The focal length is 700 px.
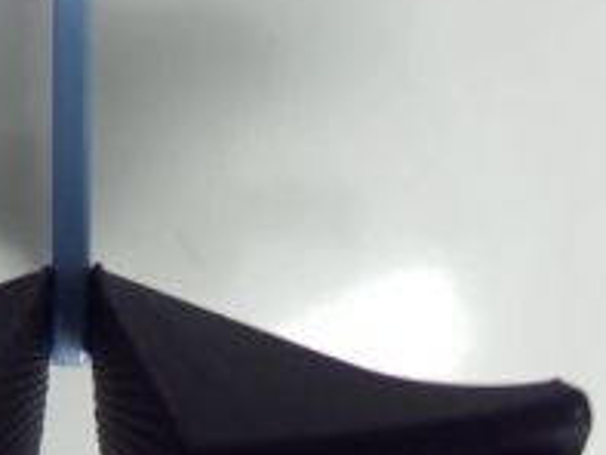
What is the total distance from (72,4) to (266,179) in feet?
0.162

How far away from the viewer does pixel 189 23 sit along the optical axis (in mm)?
124

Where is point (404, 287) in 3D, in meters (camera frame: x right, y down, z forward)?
(0.022, 0.013, 0.147)

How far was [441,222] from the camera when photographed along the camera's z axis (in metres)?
0.146

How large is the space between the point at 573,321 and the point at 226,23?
0.109 metres

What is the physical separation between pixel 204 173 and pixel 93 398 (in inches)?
1.86

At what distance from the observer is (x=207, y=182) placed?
0.132 metres

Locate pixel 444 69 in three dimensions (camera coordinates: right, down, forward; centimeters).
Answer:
(3.0, -3.1, 13.9)

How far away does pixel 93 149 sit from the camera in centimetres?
12.5

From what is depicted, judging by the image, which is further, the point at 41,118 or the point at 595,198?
the point at 595,198

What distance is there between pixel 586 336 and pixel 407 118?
76 millimetres

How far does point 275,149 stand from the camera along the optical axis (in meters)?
0.134

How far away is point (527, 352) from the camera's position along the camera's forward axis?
0.528 feet

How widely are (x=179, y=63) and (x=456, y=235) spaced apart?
68 millimetres

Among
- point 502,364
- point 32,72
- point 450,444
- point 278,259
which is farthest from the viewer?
point 502,364

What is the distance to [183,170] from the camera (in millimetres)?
130

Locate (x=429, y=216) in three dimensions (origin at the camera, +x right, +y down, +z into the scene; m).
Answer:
(0.027, -0.002, 0.145)

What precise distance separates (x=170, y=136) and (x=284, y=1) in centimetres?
3.4

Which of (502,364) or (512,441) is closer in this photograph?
(512,441)

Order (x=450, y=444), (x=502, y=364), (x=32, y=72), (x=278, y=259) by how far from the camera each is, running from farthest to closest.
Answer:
(x=502, y=364), (x=278, y=259), (x=32, y=72), (x=450, y=444)

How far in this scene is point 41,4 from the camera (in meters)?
0.116

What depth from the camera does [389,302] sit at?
0.147m

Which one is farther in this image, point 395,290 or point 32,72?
point 395,290
